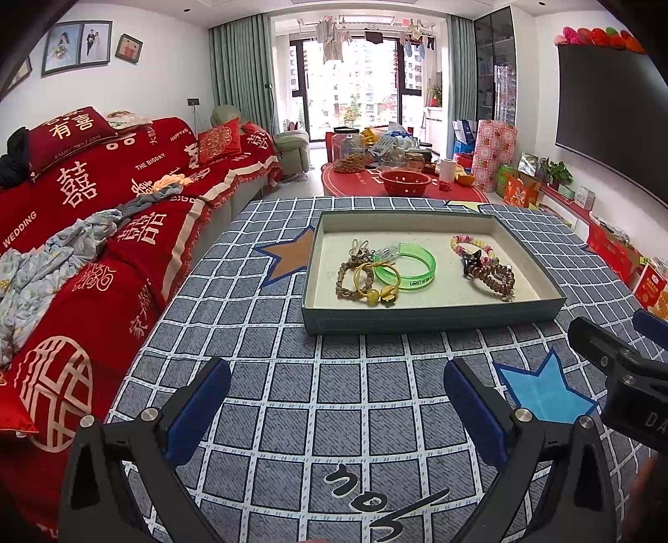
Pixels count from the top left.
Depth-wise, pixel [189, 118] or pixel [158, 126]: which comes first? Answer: Pixel [158, 126].
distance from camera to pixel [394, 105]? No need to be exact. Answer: 373 centimetres.
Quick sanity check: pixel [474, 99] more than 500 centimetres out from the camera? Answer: No.
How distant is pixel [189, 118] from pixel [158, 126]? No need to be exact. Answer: 95 centimetres.
